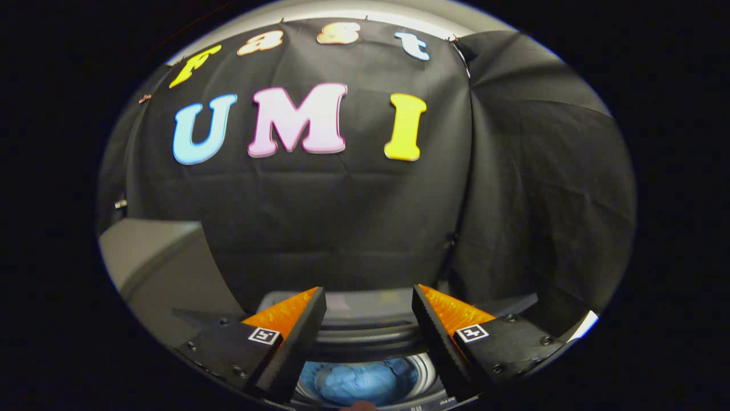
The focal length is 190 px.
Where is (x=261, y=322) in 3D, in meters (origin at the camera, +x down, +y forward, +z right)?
(0.072, 0.076, -0.062)

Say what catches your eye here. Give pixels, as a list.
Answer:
- clothes (360, 384)
- washing machine (371, 337)
- drum (424, 371)
- small square coded marker (266, 335)
- lid (154, 262)

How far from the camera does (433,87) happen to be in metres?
0.545

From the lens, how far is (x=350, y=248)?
60.5 cm

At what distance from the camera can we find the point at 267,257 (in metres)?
0.542

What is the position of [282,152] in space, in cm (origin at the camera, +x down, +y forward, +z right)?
(-21.1, 49.4, -26.1)

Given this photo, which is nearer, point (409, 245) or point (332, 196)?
point (332, 196)

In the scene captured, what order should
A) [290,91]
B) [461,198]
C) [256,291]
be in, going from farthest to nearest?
[461,198] → [256,291] → [290,91]

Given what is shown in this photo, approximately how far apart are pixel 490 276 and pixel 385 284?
445 millimetres

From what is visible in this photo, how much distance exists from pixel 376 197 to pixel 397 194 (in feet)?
0.240

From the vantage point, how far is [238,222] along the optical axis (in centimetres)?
49.8

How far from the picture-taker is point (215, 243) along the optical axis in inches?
18.94

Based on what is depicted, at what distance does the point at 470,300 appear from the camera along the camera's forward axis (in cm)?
67.9

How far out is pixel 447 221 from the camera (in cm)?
67.4

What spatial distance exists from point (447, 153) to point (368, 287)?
64.1 cm

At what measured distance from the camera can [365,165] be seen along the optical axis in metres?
0.562

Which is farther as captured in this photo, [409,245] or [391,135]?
[409,245]

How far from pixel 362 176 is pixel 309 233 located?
0.865ft
